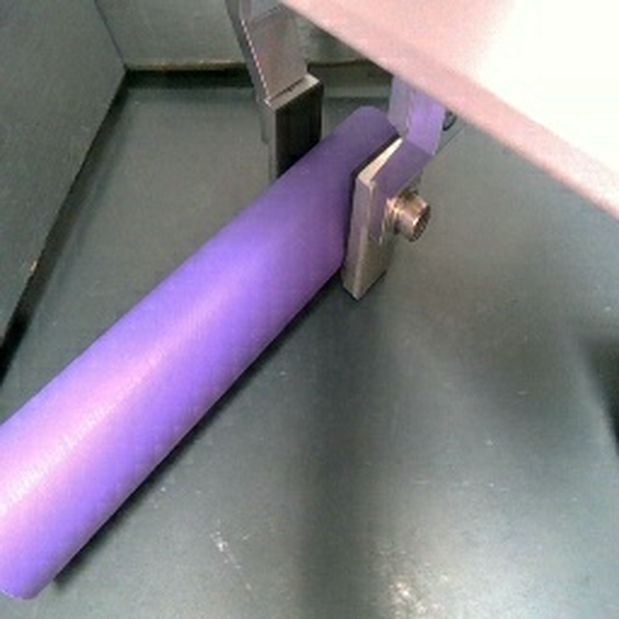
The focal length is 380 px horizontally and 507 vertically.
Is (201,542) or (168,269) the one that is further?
(168,269)

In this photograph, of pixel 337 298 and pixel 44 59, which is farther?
pixel 44 59

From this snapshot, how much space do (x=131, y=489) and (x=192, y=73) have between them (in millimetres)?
170

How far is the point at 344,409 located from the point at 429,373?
3.0 centimetres

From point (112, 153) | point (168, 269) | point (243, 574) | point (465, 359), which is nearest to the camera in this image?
point (243, 574)

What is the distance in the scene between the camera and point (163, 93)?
0.207 m

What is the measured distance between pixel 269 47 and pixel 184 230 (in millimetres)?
65

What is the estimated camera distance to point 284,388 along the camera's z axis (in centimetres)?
12.7

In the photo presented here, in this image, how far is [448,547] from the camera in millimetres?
104

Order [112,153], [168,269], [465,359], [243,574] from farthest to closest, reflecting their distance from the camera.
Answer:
[112,153]
[168,269]
[465,359]
[243,574]

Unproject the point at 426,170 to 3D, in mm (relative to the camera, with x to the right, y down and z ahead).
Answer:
(56, -48, 170)

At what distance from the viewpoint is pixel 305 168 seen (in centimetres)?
14.7

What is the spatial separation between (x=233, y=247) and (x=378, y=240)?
53 millimetres

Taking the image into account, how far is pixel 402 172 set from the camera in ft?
0.429

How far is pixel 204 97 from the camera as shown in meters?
0.204

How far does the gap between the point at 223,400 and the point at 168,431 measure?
19 millimetres

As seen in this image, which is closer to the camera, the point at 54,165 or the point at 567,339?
the point at 567,339

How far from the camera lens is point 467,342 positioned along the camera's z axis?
132 mm

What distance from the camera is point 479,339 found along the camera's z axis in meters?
0.132

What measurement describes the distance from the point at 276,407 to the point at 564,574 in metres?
0.087

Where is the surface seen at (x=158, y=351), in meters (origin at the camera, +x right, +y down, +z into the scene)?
(-0.045, 0.009, 0.119)

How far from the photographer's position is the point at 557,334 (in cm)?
13.1

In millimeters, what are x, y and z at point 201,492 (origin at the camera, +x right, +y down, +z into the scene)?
(-30, 41, 114)
